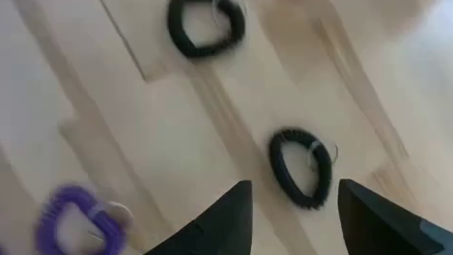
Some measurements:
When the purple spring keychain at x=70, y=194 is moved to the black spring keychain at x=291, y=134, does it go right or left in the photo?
Right.

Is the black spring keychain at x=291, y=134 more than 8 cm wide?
No.

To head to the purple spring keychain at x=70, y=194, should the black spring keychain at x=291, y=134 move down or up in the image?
Down.

